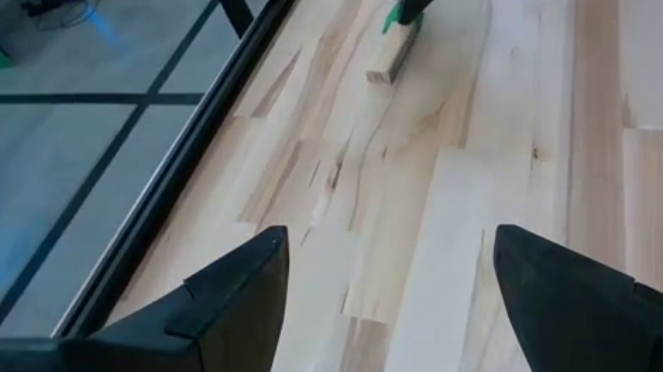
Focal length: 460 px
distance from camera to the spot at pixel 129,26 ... 2.664 meters
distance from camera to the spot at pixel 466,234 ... 0.319 meters
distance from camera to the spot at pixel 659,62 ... 0.351 meters
